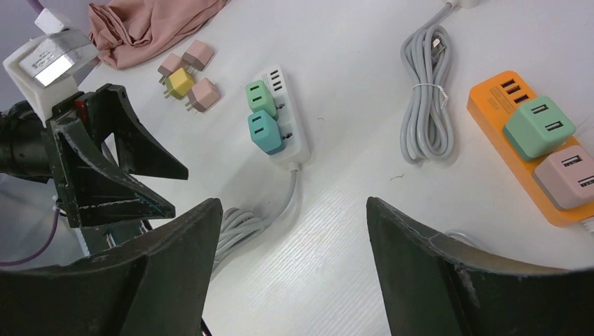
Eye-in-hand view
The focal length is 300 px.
### An arrow drawn on the photo from the white power strip at (288,119) to the orange strip at (505,152) points which way horizontally, right or left?
Right.

### Which sideways nudge to the green plug at (258,96) is the risky one with the orange strip at (505,152) nearby, right or left from the camera's view?
Right.

